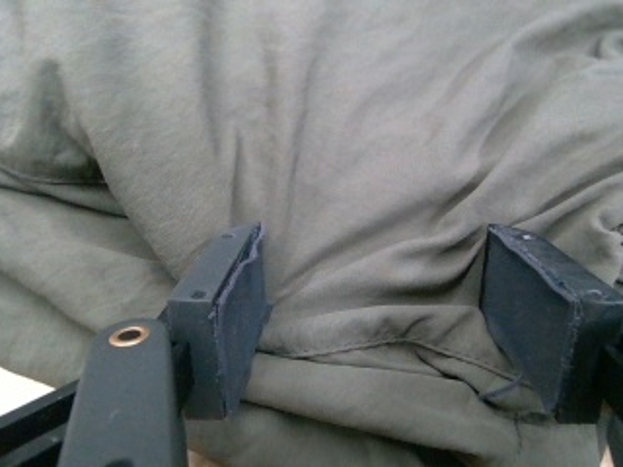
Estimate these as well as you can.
1. How do the surface at [602, 390] and the surface at [71, 207] compare, which is closer to the camera? Answer in a sentence.
In the comparison between the surface at [602, 390] and the surface at [71, 207], the closer to the camera is the surface at [602, 390].
2. At what distance from the camera does the surface at [499, 360] appear? Roughly is fine. Answer in a sentence.
By my estimate, the surface at [499, 360] is 0.09 m from the camera.
3. Is the surface at [528, 156] in excess of 0.3 m from the lens?
nope
4. The surface at [61, 119] is how far from the camera? Roughly is fine. Answer in a sentence.
From the viewpoint of this photo, the surface at [61, 119] is 0.11 m away.
5. What's the distance to the surface at [172, 166] from the camera position? Roughly is fine. Answer in a sentence.
The image puts the surface at [172, 166] at a depth of 0.11 m.
6. So is the surface at [6, 302] further from the camera than 0.2 m, would you say?
nope
